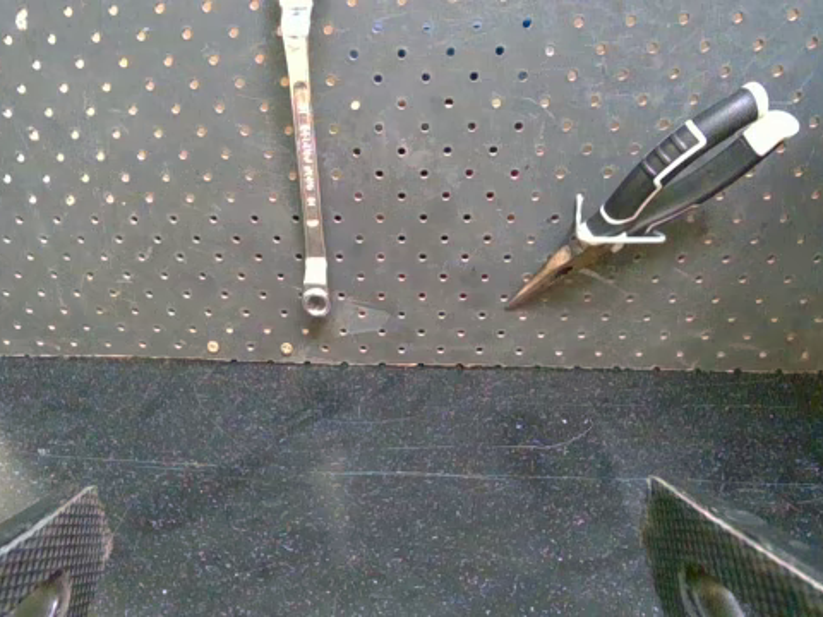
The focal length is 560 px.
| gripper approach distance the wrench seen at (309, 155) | 0.253 m |
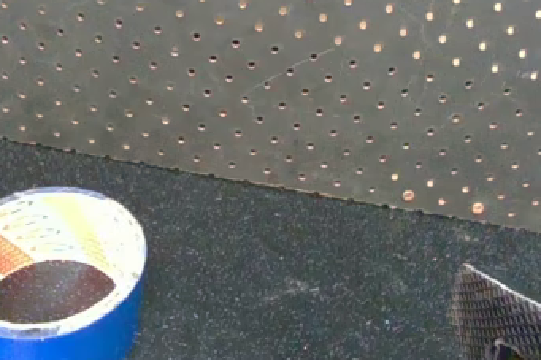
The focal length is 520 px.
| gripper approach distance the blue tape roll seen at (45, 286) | 0.128 m |
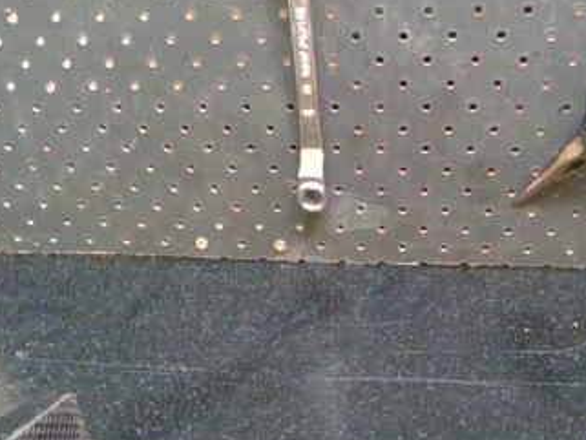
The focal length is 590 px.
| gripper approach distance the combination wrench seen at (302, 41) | 0.254 m |
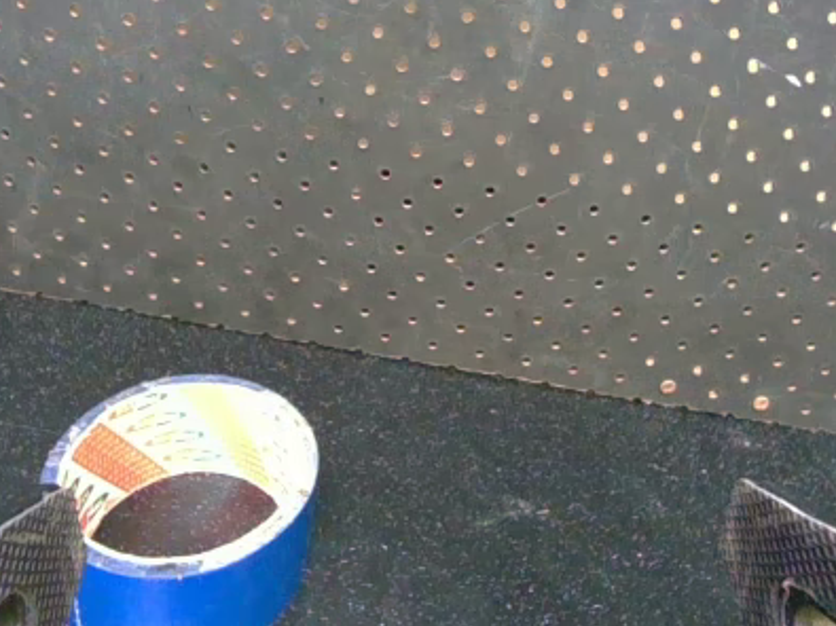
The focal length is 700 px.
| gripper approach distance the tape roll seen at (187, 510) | 0.126 m |
